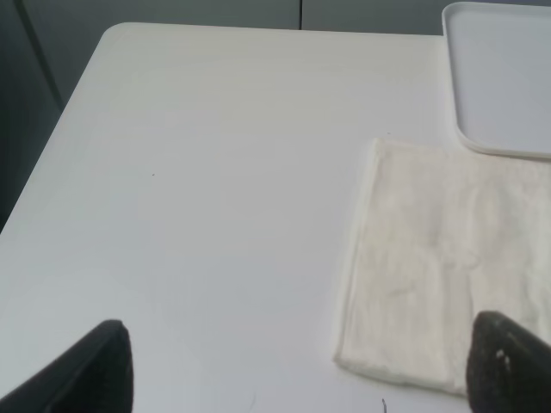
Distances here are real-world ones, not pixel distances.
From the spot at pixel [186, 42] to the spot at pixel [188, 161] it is 0.209m.
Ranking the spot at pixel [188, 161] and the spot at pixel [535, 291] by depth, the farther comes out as the spot at pixel [188, 161].
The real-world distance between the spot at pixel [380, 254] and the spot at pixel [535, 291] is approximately 0.123m.
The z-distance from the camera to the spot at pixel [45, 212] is 0.479m.
